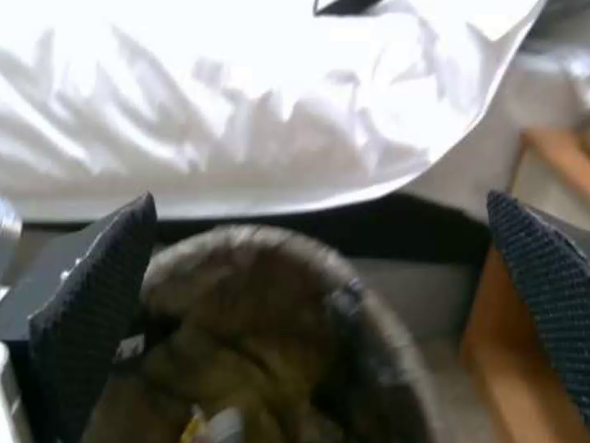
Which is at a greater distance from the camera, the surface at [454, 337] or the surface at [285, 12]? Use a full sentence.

Ranking the surface at [454, 337] and the surface at [285, 12] by depth, the farther comes out as the surface at [454, 337].

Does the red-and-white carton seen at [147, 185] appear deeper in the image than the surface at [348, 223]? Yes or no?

There isn't a red-and-white carton in this view.

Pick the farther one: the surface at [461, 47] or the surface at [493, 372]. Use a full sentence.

In this photo, of the surface at [461, 47] and the surface at [493, 372], the more distant one is the surface at [493, 372].

